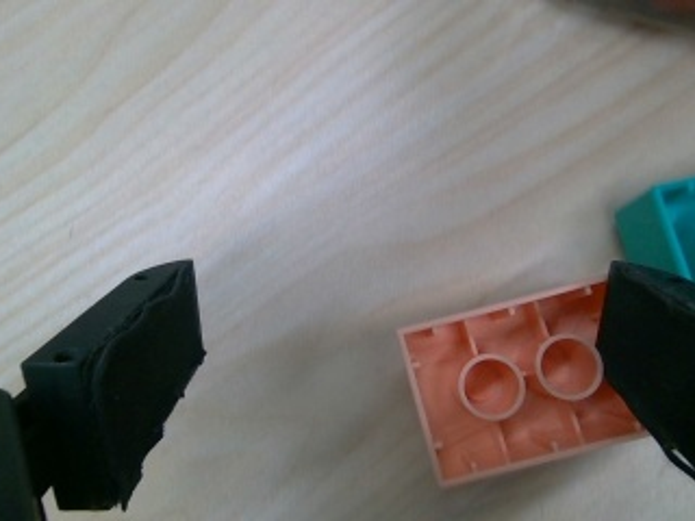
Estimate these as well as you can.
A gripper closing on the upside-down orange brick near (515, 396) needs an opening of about 39 mm.
